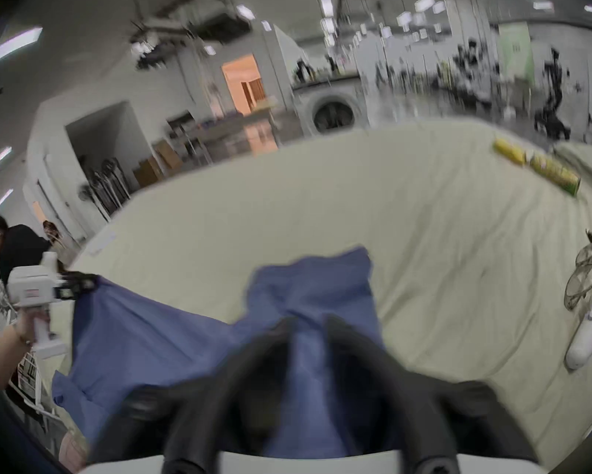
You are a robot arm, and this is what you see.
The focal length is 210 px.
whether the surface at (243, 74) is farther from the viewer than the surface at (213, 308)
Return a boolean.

True

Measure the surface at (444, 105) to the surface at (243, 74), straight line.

5.744 meters.

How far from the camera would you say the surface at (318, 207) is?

0.403 meters.

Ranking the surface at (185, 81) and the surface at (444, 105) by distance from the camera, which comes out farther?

The surface at (185, 81).

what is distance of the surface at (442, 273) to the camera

0.218 meters.

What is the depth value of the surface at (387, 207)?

0.341 meters.

